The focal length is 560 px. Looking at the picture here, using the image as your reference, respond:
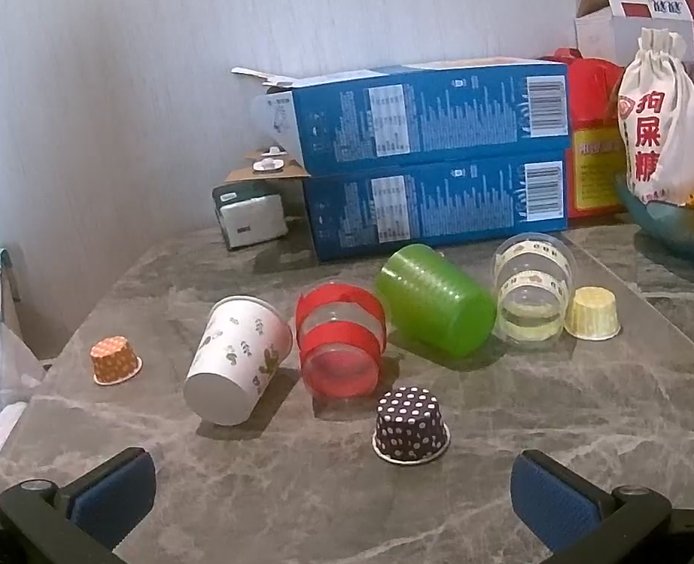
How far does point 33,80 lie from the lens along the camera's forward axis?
0.784m

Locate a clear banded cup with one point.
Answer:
(534, 290)

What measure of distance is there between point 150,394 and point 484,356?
27.6cm

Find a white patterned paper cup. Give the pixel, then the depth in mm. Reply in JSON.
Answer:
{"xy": [238, 370], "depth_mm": 378}

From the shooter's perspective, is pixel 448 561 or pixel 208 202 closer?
pixel 448 561

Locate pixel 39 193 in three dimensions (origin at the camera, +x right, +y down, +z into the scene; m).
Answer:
(-0.527, -0.160, 0.856)

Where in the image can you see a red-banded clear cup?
(339, 340)

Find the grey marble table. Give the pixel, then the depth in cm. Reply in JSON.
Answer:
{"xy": [680, 444], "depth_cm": 29.7}

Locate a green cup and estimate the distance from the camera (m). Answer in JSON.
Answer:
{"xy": [436, 299], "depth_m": 0.417}

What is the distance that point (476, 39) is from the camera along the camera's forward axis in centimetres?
81.9

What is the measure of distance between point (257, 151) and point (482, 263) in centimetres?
41.3

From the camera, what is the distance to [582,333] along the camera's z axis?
0.427 meters

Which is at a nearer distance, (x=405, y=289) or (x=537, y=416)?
(x=537, y=416)

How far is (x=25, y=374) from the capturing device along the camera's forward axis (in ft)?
2.706

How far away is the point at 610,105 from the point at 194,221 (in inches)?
25.56

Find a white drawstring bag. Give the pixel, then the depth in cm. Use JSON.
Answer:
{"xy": [665, 128], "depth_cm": 48.6}

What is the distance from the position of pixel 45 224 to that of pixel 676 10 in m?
1.095

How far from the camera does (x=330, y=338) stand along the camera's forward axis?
0.381 metres

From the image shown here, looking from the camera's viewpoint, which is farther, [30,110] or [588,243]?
[30,110]

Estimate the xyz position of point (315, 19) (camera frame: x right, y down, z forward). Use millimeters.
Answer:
(-46, -404, 794)

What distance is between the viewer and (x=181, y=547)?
0.944 feet

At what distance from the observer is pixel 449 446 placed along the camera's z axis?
0.339 m

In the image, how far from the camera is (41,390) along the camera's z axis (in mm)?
480
